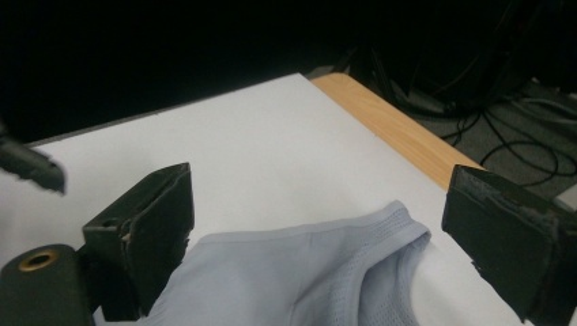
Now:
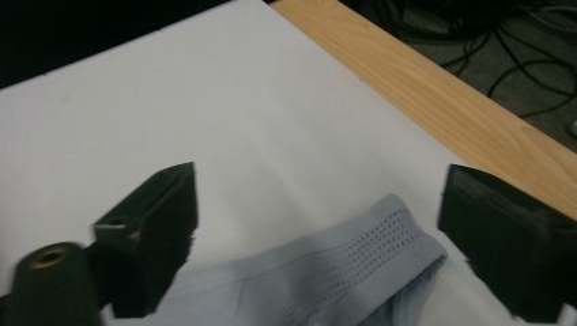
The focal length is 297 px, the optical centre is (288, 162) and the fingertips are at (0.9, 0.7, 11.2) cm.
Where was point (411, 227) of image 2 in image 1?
[407, 218]
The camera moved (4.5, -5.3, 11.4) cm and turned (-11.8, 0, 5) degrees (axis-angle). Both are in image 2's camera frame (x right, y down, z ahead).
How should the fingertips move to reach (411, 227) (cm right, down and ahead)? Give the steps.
Match in image 1: (407, 218)
Lens distortion: small
Corrected for the turn = (407, 218) rotated by (11.8, 0, -5) degrees = (407, 146)
Shift in y = 146 - 227 = -81 px
Pixels from centre = 146 - 162 = -16 px
Depth = (focal length * move down - pixels from centre * move ahead) / shift = (297 * (-5.3) - (-16) * 11.4) / (-81) = (-1574.1 - (-182.4)) / (-81) = -1391.7 / (-81) = 17.2 cm
Right of the camera = (x - centre x) * depth / focal length = (411 - 288) * 17.2 / 297 = 7.1 cm
Down from the camera = (y - centre y) * depth / focal length = (227 - 162) * 17.2 / 297 = 3.8 cm
Offset = (right, down, depth) - fingertips = (7.1, 3.8, 17.2) - (0.9, 0.7, 11.2) = (6.2, 3.1, 6.0) cm
Between the fingers? no
